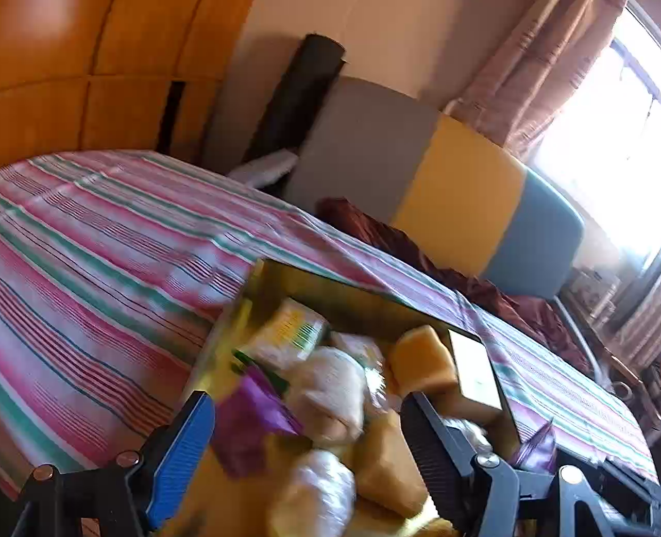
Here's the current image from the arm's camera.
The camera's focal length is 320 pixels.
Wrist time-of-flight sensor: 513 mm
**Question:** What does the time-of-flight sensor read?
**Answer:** 513 mm

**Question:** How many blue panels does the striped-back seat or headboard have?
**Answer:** Just one

**Question:** If I drew a straight line from the spot at pixel column 428, row 160 to the purple packet at column 252, row 413, how long would it be?
**Answer:** Just about 1003 mm.

**Question:** Tell me which of the purple packet at column 252, row 413 and the spot at pixel column 117, row 339 sits nearer to the lens.
**Answer:** The closer one is the purple packet at column 252, row 413.

**Question:** What is the depth value of the spot at pixel column 208, row 328?
**Answer:** Roughly 270 mm from the viewpoint.

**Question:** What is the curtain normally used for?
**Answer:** It is used to cover a window and block light.

**Question:** What is the distance between the spot at pixel column 208, row 328 and the spot at pixel column 111, row 442, measured point to point?
**Answer:** approx 140 mm

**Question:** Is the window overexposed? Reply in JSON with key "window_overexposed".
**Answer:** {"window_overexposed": true}

